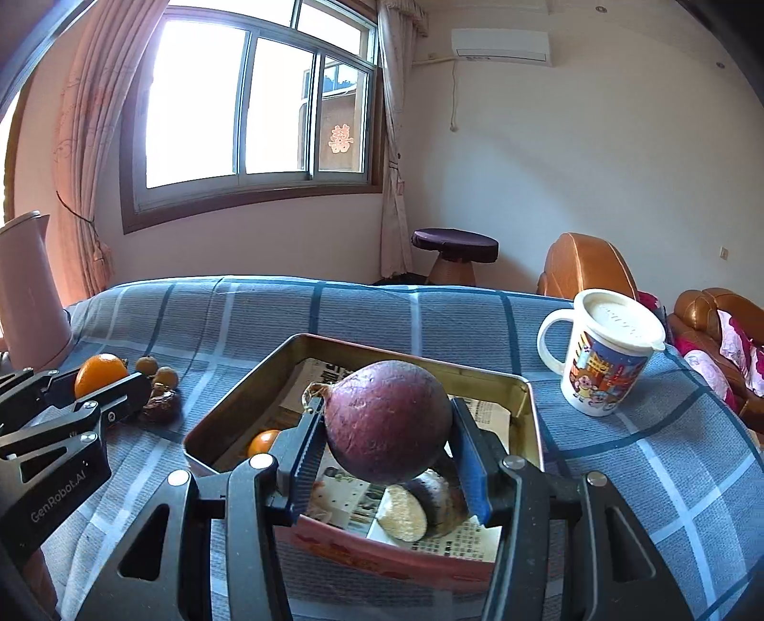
(1) Determine the 3D coordinates of the round purple sweet potato in the camera frame, defined as x right, y down, z forward, and express them in cm.
Solution: (0.1, 2.8, 9.0)
(2) Provide the 3D position vector of the cartoon mug in the camera's frame, axes x right, y down, z forward, in cm.
Solution: (18.5, 0.5, 18.1)
